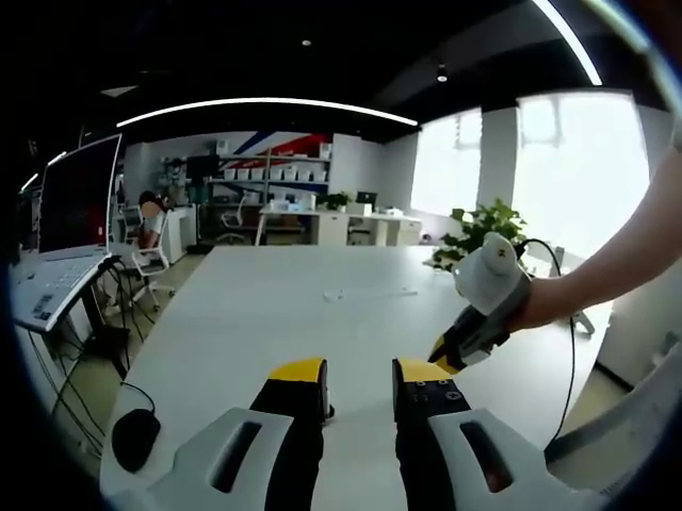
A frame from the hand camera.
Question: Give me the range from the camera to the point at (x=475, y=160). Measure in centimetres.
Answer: 286.3

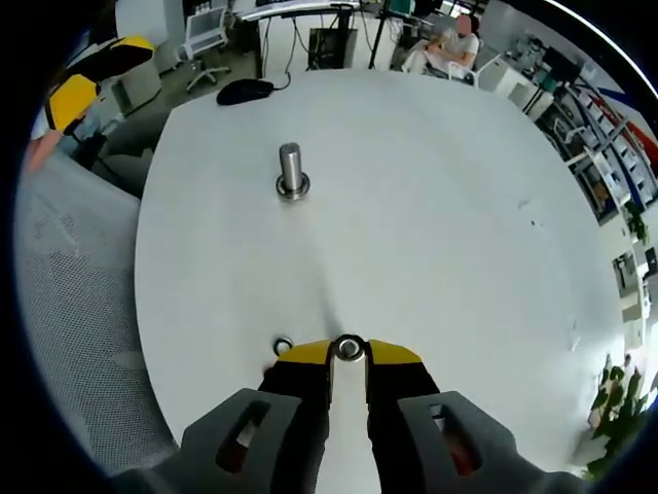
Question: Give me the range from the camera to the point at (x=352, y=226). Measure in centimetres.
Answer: 22.9

